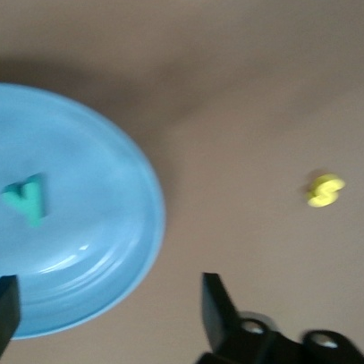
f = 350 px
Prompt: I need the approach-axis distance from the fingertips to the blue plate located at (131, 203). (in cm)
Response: approximately 7.0 cm

